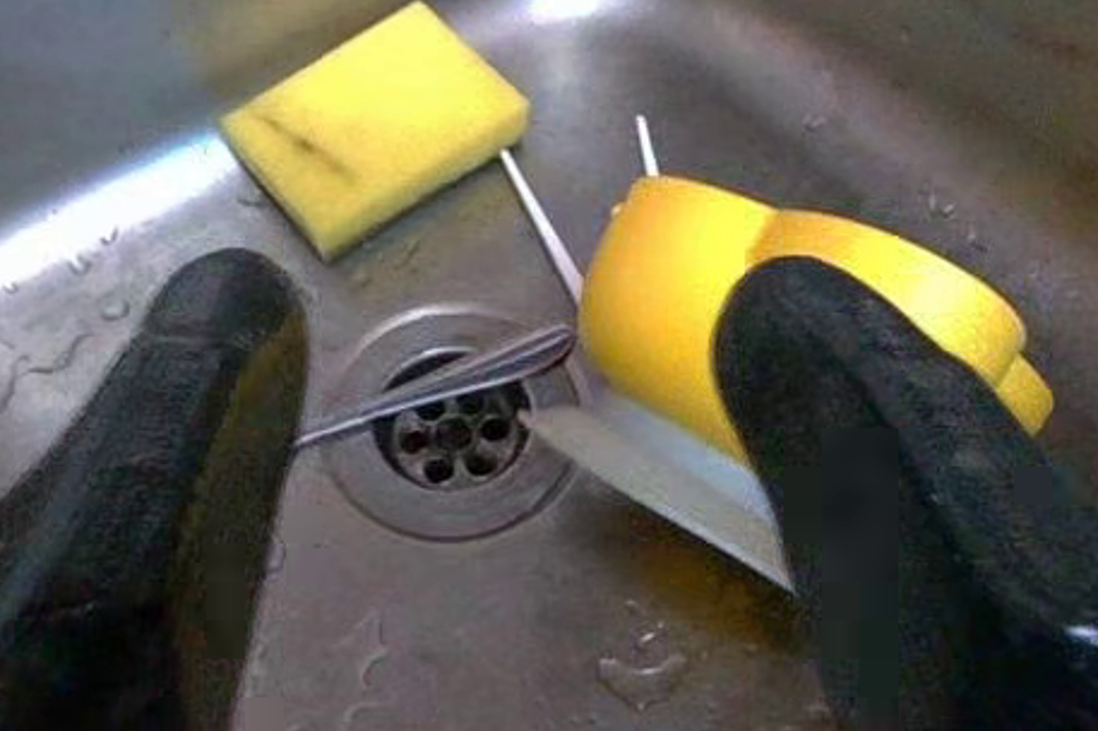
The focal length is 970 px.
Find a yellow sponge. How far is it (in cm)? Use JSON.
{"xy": [402, 109], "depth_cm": 35.1}
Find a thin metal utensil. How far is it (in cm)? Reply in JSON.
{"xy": [536, 349], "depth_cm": 31.4}
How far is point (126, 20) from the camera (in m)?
0.315
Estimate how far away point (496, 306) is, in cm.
32.8
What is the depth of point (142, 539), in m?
0.060
